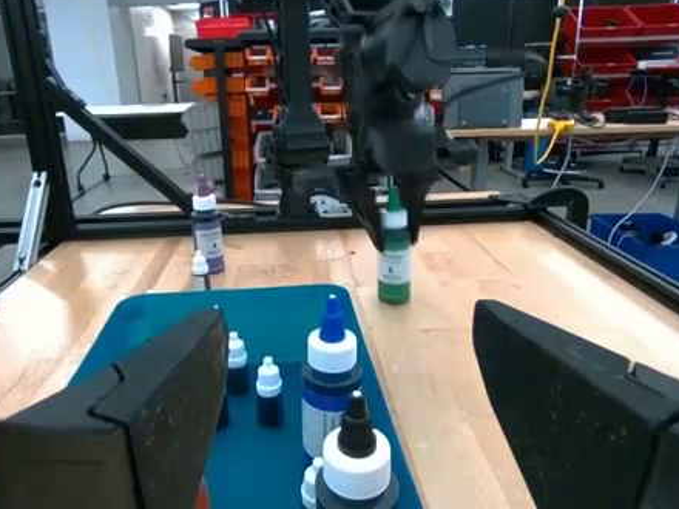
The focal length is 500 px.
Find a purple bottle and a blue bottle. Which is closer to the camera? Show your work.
Purple bottle: pixel (207, 233), depth ≈ 60.4 cm
Blue bottle: pixel (331, 369), depth ≈ 27.5 cm
Compare the depths: 27.5 < 60.4
Answer: blue bottle
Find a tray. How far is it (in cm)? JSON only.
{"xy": [256, 463], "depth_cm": 32.5}
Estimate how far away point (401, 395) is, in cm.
38.7
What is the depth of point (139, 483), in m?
0.061
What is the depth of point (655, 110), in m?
2.359
